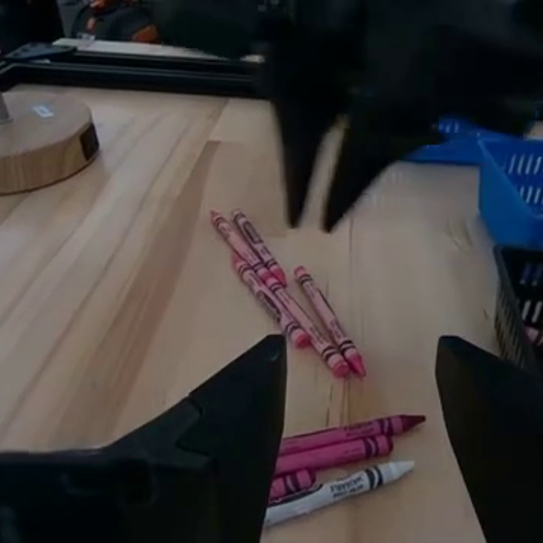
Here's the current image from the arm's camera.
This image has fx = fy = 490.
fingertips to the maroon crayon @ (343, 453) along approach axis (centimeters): 8.5
